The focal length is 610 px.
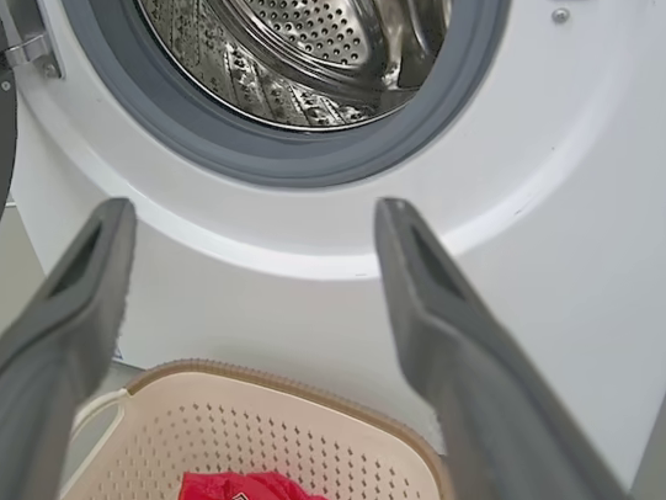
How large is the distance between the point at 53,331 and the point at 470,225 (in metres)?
0.418

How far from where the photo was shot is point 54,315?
0.082 m

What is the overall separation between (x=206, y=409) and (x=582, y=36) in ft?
1.506

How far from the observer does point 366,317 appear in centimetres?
55.0

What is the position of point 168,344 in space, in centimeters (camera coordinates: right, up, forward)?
(-18.5, -10.6, 67.7)

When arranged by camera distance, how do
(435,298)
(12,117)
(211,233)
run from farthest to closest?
(211,233) > (12,117) > (435,298)

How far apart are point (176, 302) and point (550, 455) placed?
1.907ft

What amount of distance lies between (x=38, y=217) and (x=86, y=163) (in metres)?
0.108

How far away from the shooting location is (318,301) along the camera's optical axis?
0.556m

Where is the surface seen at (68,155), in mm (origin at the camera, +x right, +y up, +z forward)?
(-253, 89, 548)

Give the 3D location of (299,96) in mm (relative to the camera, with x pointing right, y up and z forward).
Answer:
(-45, 203, 794)

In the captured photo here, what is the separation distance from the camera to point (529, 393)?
82mm

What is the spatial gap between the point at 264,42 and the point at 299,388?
0.495 meters

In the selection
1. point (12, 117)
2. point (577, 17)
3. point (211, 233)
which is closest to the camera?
point (577, 17)

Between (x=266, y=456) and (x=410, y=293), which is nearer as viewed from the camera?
(x=410, y=293)

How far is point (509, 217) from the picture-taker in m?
0.447

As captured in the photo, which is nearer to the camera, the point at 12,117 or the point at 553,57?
the point at 553,57

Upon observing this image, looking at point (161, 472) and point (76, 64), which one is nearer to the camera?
point (76, 64)

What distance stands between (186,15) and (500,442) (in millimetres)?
781

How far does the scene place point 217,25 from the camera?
79.0 cm

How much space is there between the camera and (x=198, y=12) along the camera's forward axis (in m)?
0.776

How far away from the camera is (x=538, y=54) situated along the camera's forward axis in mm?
387

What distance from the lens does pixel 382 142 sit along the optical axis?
45.7cm
